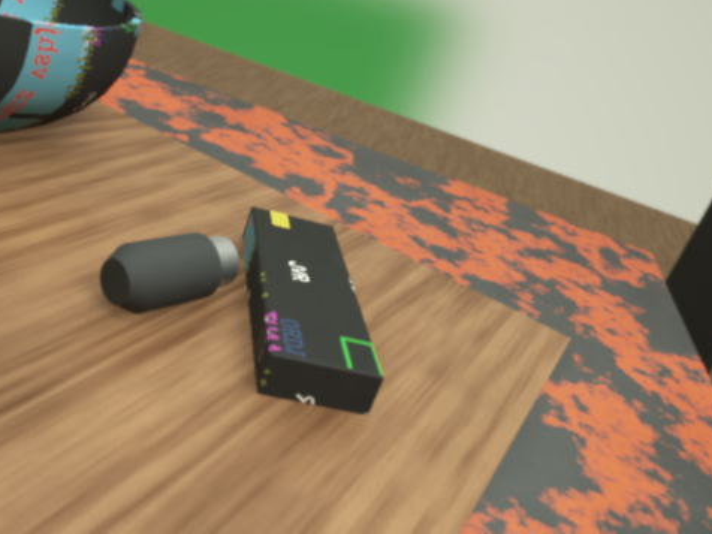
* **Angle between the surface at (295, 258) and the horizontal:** 0 deg
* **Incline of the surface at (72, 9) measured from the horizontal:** 81 deg
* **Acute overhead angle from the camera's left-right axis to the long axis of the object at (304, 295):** 80 deg
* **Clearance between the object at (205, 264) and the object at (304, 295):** 0.3in
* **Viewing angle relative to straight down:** 67 deg
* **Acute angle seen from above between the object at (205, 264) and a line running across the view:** 52 deg
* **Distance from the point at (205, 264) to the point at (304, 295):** 1.4in
